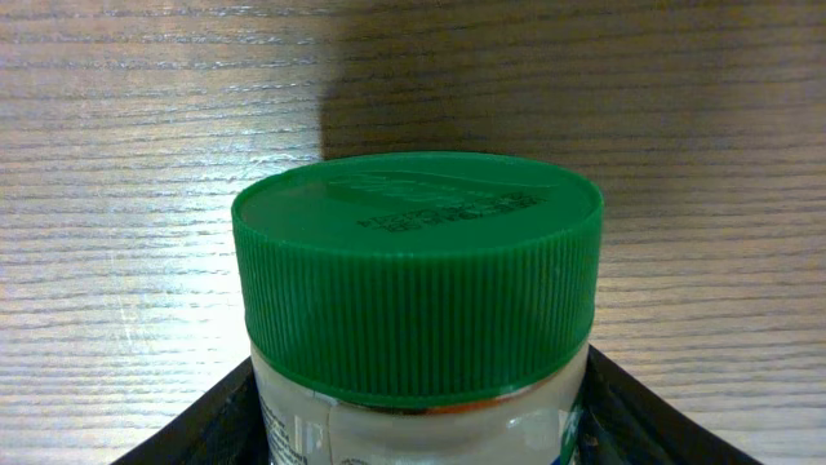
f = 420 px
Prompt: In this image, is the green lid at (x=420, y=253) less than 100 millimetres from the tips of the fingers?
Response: yes

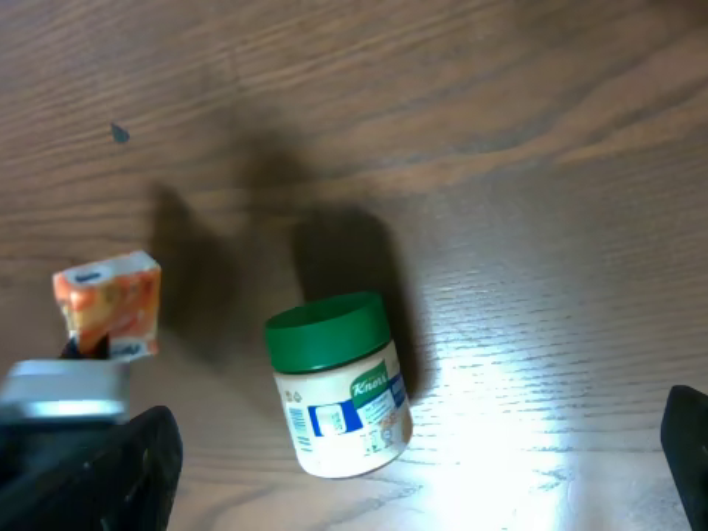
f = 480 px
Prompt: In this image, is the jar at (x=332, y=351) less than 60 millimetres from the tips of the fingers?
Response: no

